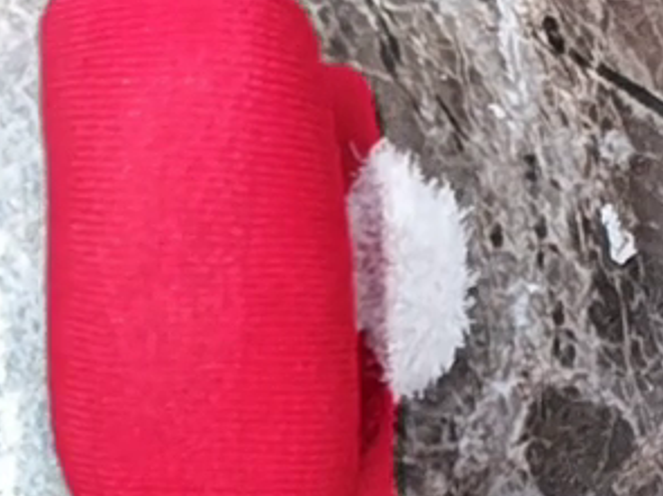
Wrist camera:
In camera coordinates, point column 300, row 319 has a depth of 66mm.
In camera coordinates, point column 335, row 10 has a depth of 97mm.
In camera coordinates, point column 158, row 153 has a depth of 62mm.
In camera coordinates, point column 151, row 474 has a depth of 62mm.
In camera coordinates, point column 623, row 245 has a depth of 102mm.
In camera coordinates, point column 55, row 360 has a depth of 65mm.
